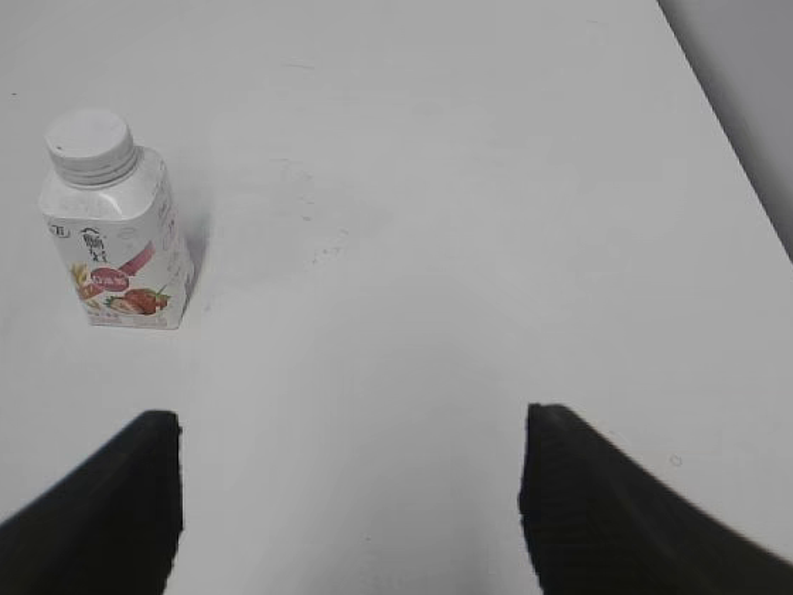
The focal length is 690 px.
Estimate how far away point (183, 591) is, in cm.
32.8
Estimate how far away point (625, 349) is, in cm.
41.5
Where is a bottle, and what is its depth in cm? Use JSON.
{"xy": [121, 248], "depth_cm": 35.9}
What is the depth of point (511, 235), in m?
0.469
